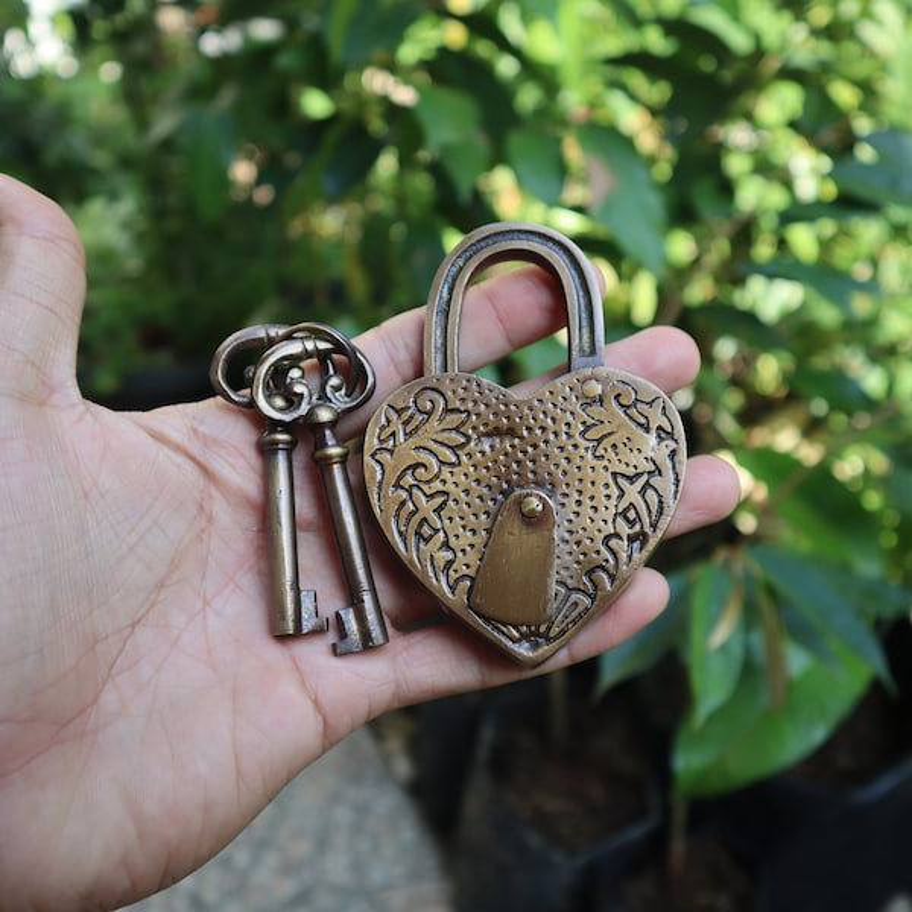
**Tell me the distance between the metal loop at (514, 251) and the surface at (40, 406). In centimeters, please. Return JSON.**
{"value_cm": 9.9}

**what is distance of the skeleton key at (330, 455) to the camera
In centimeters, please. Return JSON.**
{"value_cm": 27.4}

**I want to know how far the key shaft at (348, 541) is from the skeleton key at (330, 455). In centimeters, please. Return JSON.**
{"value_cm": 1.7}

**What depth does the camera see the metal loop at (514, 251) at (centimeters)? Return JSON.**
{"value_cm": 29.0}

